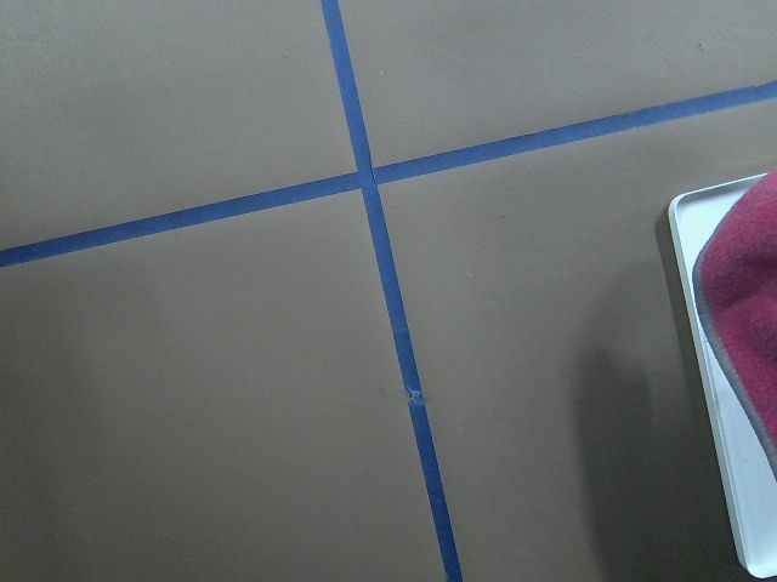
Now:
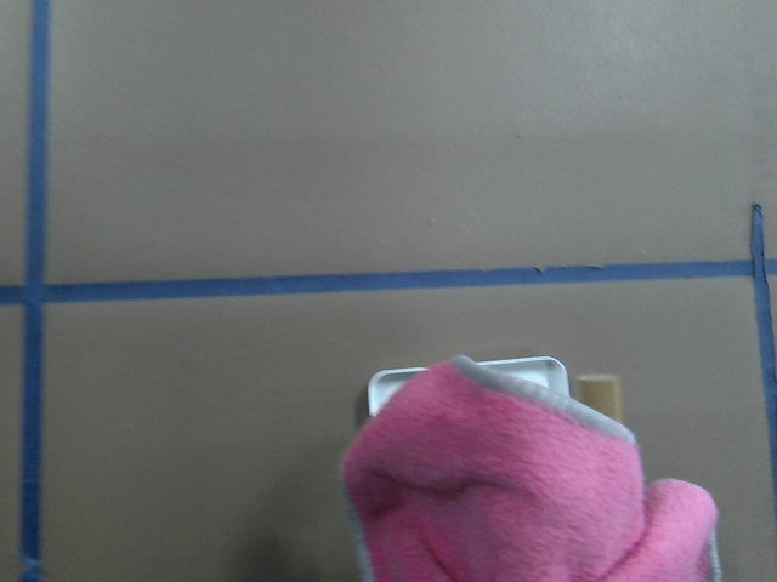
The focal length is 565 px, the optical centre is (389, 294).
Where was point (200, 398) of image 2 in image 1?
[522, 243]
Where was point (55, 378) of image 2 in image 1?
[400, 246]
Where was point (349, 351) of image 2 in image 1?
[643, 181]
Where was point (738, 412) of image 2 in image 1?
out of view
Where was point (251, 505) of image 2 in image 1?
[581, 325]
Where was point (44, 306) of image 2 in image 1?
[376, 186]
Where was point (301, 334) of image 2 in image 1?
[599, 173]
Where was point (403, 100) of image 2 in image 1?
out of view
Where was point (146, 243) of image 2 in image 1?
[450, 115]
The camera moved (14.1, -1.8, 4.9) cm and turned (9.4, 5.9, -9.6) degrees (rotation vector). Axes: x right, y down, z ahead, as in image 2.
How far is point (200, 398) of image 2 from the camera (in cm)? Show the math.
In image 1: (522, 243)
Lens distortion: small
With the camera's turn undone = (522, 243) rotated by (-9.4, -5.9, 9.6) degrees = (461, 353)
Disparity in x = 461 - 200 = 261 px
Pixels from centre = 461 - 389 = 72 px
Depth = (focal length * move right - pixels from centre * move ahead) / disparity = (565 * 14.1 - 72 * 4.9) / 261 = (7966.5 - 352.8) / 261 = 7613.7 / 261 = 29.2 cm
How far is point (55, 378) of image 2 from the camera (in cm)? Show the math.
In image 1: (400, 246)
Lens distortion: small
With the camera's turn undone = (400, 246) rotated by (-9.4, -5.9, 9.6) degrees = (342, 336)
Disparity in x = 342 - 55 = 287 px
Pixels from centre = 342 - 389 = -47 px
Depth = (focal length * move right - pixels from centre * move ahead) / disparity = (565 * 14.1 - (-47) * 4.9) / 287 = (7966.5 - (-230.3)) / 287 = 8196.8 / 287 = 28.6 cm
